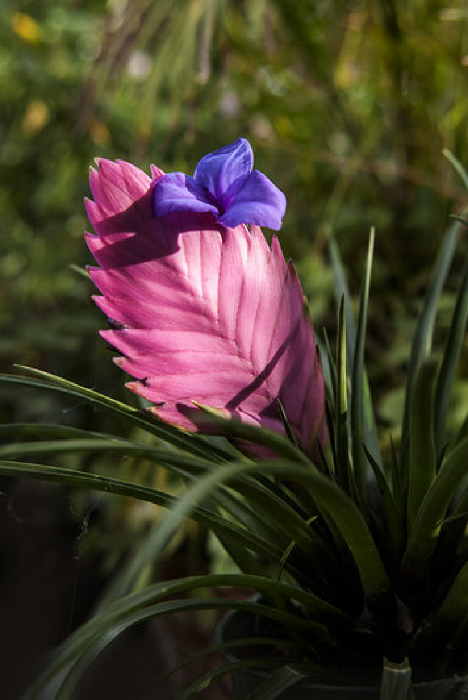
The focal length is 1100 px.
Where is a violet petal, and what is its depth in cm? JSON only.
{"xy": [226, 170], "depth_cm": 29.7}
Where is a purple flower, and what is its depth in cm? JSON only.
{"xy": [223, 190], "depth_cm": 29.8}
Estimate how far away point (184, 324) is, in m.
0.294
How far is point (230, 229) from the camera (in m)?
0.295
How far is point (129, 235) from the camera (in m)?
0.289
